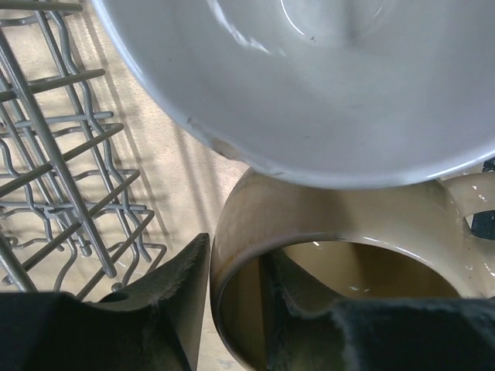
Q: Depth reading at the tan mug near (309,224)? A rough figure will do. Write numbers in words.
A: eighty-four millimetres
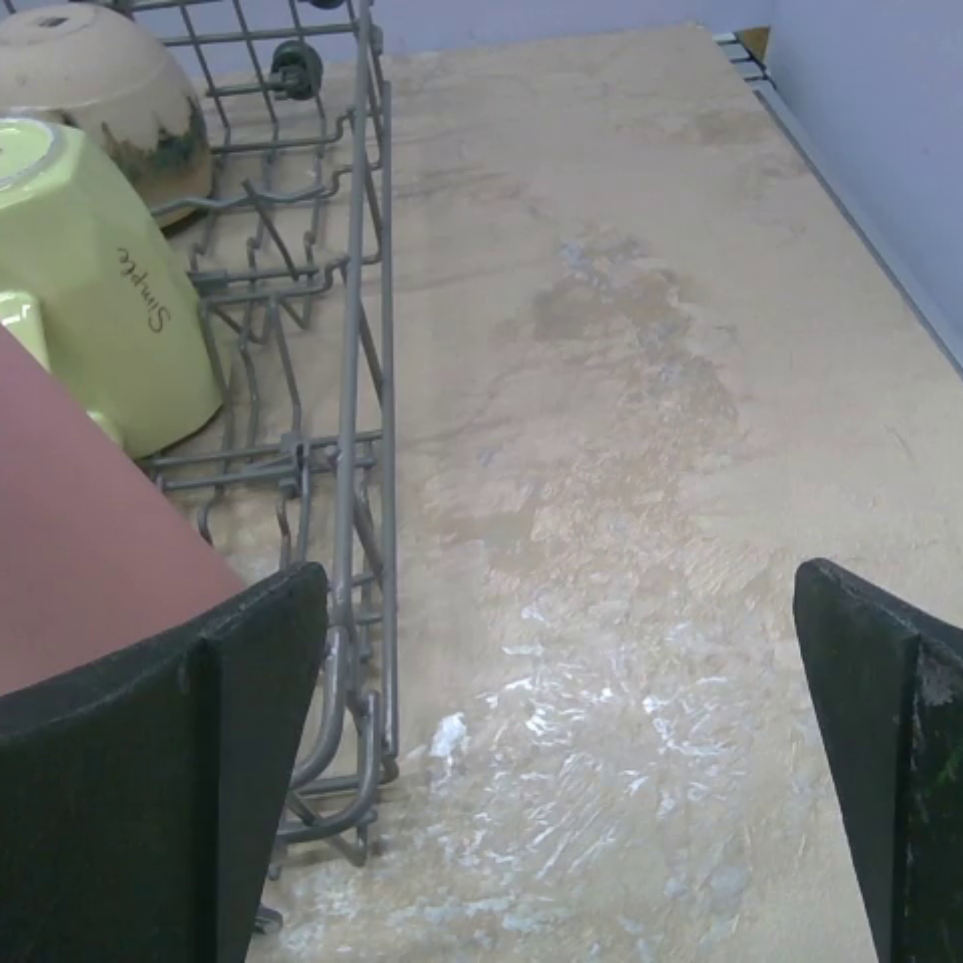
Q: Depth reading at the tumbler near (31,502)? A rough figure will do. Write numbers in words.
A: one hundred eighty-one millimetres
